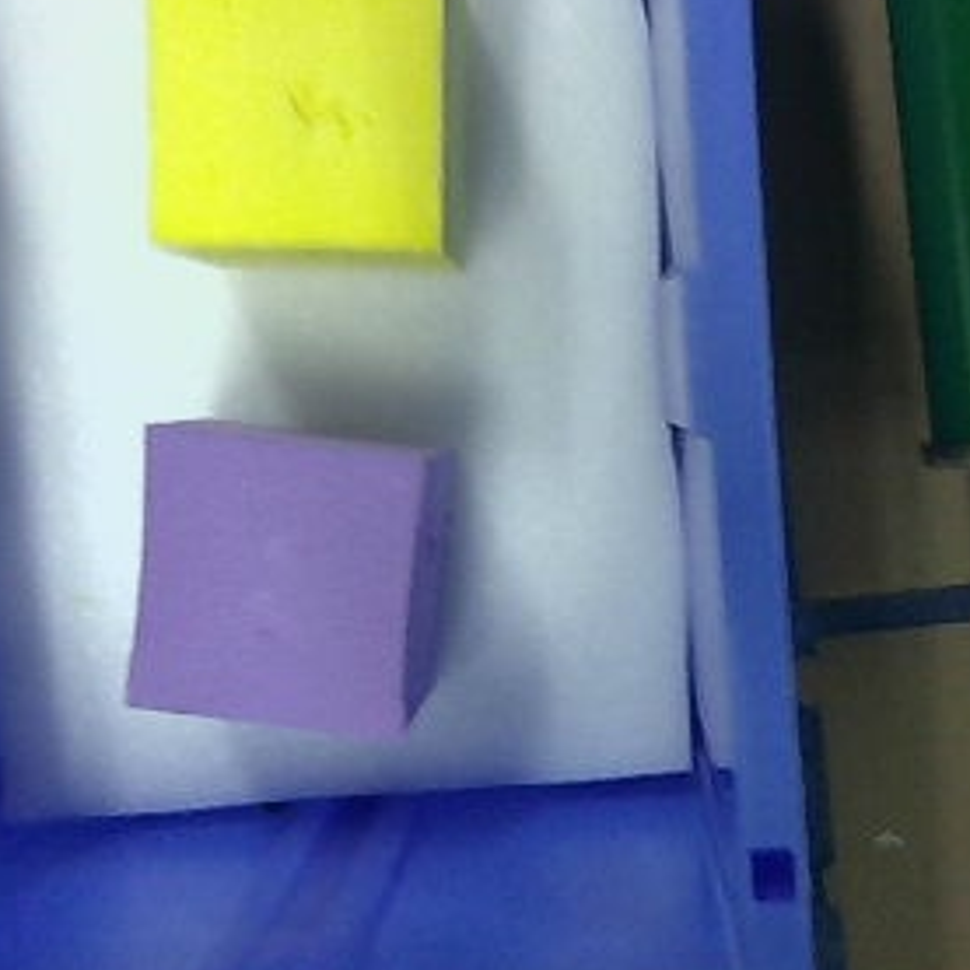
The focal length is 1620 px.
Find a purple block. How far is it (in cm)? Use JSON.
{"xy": [288, 576], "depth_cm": 34.0}
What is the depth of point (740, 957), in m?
0.305
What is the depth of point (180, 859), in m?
0.384
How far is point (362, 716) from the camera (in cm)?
34.2
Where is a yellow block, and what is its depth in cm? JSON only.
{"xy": [299, 99], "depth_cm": 32.7}
